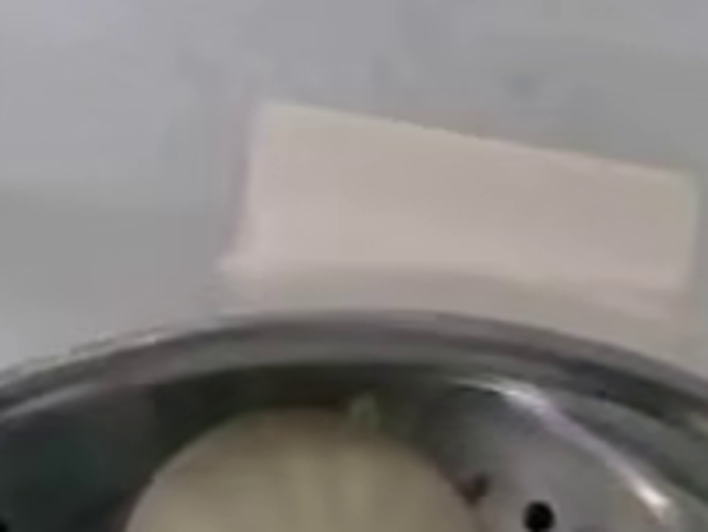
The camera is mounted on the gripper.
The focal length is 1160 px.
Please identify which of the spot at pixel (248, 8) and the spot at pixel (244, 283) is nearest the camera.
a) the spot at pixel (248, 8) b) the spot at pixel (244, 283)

b

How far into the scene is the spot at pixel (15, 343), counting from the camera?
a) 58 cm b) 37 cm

b

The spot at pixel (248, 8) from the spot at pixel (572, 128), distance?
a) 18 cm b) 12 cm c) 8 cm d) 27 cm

b

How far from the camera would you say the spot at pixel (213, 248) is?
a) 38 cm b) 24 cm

a

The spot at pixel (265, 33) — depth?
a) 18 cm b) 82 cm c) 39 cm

c

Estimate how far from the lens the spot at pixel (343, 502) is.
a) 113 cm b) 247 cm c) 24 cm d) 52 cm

c

